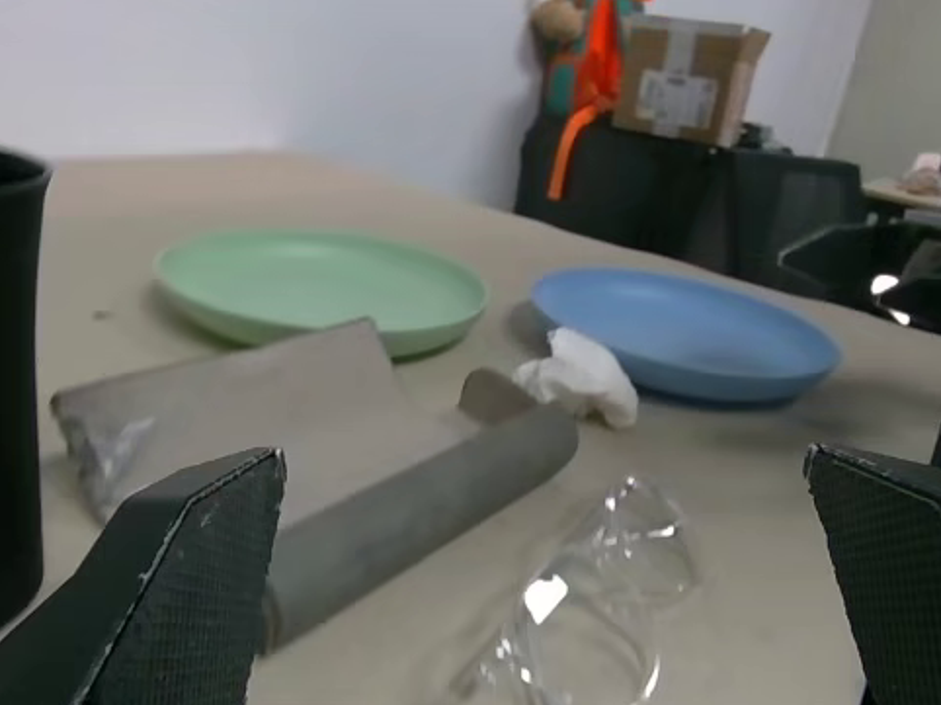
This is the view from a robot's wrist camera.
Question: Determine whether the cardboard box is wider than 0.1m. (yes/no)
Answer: yes

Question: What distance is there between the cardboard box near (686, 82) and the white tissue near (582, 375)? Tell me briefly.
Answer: Around 0.963m, point to point.

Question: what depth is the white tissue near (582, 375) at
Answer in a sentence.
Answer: It's 0.324m away.

